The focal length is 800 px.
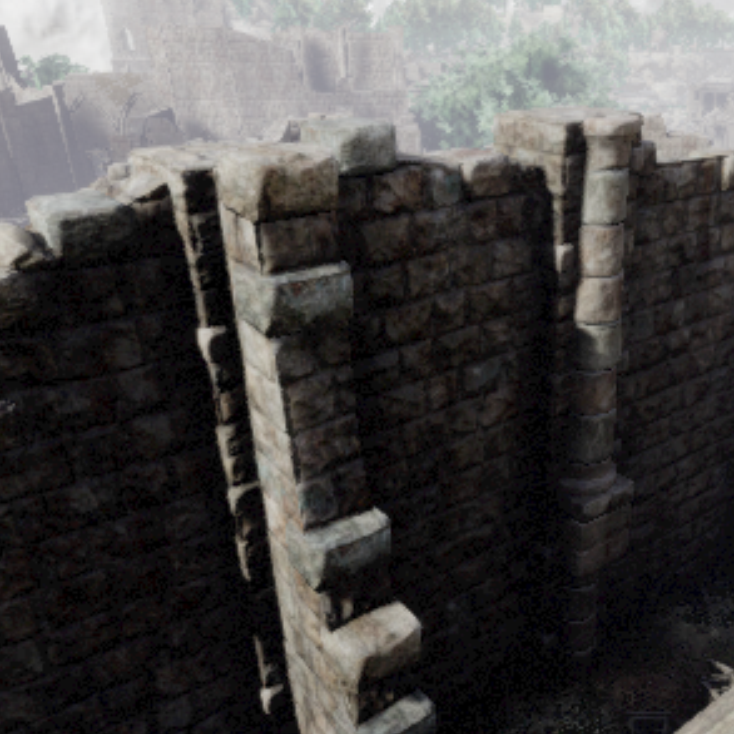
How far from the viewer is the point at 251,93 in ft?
243

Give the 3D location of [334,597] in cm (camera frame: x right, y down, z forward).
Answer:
(-28, 226, 785)

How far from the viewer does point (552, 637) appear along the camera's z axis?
1172 centimetres

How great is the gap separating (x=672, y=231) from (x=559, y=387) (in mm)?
2858

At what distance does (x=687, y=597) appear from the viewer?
13.6m

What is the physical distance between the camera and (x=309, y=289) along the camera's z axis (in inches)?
282

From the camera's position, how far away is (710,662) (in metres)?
11.2

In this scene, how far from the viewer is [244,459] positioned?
8.39 m

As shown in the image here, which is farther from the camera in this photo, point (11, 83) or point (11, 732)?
point (11, 83)

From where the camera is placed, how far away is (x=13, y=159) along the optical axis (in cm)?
7124

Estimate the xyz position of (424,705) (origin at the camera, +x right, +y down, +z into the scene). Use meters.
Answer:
(0.59, 3.46, 7.93)

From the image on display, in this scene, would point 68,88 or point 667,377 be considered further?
point 68,88

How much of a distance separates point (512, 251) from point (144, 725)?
6732 mm

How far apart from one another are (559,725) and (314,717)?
431 centimetres

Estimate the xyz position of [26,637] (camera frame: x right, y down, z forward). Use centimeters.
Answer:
(-310, 259, 815)

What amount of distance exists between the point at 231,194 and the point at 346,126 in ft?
5.35

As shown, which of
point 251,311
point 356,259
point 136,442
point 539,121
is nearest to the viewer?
point 251,311

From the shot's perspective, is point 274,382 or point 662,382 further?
point 662,382

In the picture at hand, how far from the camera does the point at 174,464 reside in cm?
838

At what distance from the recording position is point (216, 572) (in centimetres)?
894

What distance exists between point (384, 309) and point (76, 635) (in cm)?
449

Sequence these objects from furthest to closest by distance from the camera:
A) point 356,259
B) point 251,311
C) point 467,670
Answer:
point 467,670 > point 356,259 > point 251,311

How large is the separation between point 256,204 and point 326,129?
186 cm
